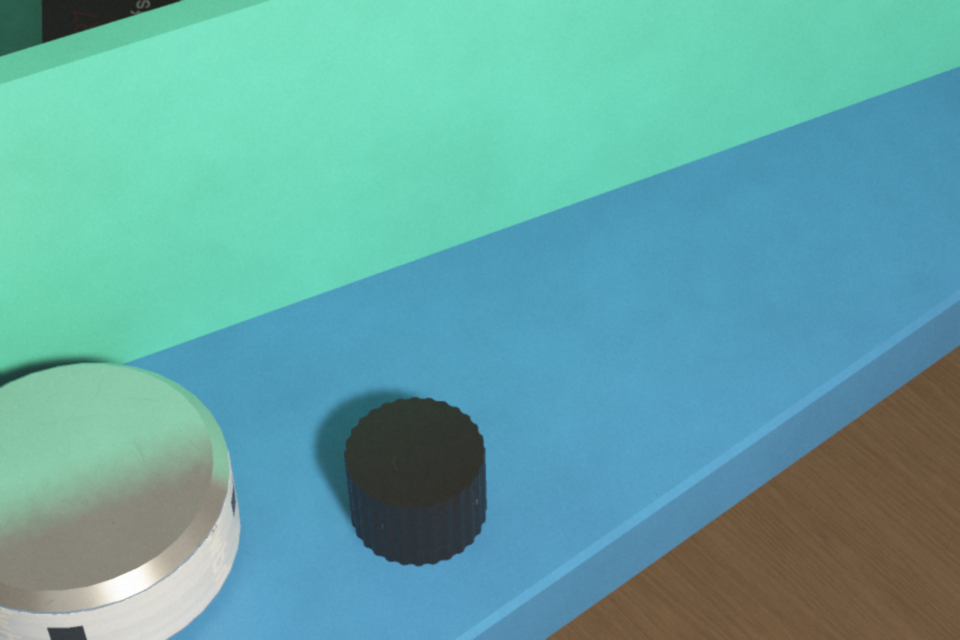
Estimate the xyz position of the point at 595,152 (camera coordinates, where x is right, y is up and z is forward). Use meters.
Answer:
(0.037, 0.054, 0.652)

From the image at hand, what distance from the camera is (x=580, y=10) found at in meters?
0.60

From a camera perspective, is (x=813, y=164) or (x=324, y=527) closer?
(x=324, y=527)

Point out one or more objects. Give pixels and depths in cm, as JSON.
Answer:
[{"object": "cap", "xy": [416, 481], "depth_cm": 55.6}]

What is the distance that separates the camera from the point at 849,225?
2.150ft

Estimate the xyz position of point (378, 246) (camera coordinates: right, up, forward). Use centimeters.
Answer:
(-3.2, 2.3, 63.7)

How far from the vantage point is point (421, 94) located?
0.60 metres

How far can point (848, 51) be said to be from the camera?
673mm

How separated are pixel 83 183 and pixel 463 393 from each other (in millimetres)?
130

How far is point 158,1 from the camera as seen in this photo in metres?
0.71

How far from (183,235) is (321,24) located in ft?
0.26

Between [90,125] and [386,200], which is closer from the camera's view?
[90,125]

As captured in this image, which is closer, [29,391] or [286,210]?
[29,391]

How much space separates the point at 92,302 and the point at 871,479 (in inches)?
45.32

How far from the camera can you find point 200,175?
22.93 inches

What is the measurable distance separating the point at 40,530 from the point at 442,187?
0.17 metres

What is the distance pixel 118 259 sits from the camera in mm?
591

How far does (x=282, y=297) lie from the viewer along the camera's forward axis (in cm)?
63.4
